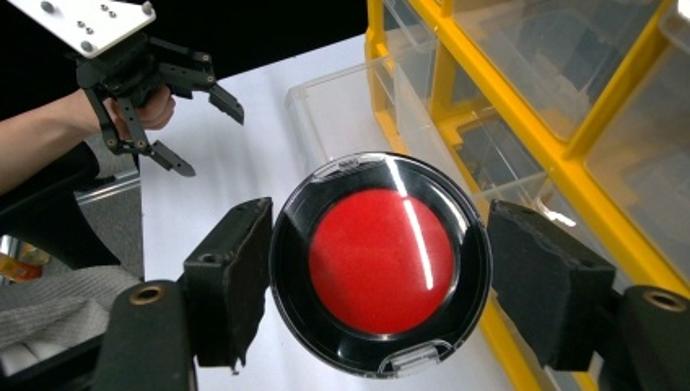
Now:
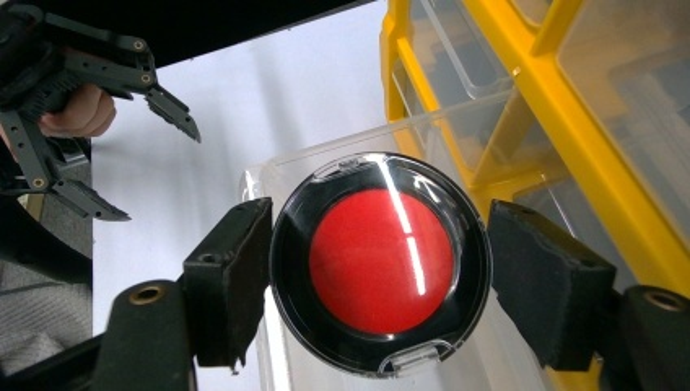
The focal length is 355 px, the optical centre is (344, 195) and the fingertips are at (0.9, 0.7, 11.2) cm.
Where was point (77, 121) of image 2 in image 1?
[152, 114]
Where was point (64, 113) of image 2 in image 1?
[145, 107]
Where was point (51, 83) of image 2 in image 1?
[148, 82]
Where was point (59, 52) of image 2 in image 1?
[157, 61]
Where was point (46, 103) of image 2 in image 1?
[140, 97]
